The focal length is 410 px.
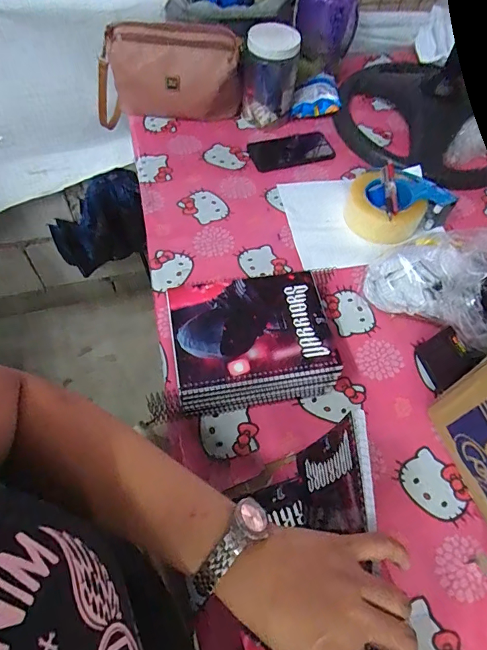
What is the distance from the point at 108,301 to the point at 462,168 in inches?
45.06

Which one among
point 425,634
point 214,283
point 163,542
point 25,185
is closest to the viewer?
point 163,542

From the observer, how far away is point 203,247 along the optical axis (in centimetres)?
67.9

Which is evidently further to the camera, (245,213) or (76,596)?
(245,213)

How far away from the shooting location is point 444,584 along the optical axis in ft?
1.474

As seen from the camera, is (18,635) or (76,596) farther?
(76,596)

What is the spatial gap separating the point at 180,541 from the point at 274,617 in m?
0.075

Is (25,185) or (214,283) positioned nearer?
(214,283)

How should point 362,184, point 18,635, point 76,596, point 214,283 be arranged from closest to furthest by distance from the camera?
1. point 18,635
2. point 76,596
3. point 214,283
4. point 362,184

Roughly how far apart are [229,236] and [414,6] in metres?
0.842

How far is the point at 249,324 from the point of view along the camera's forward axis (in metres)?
0.531

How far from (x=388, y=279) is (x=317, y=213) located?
20.9 cm

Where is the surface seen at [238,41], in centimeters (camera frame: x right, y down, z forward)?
(-0.9, -53.0, 77.5)

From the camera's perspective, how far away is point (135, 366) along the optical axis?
1.315m

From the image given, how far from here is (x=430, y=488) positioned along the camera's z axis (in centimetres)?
50.4

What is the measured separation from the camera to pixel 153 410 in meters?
0.499

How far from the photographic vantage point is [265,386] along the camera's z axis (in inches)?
20.01

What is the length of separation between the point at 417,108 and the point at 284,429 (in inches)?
30.08

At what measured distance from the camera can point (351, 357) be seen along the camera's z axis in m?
0.591

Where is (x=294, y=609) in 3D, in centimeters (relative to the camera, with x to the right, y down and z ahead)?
(3.2, 17.8, 25.9)

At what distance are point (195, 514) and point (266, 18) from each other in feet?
2.862

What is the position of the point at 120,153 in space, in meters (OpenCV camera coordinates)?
(-0.308, -0.429, 1.036)

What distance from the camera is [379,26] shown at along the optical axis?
966 mm
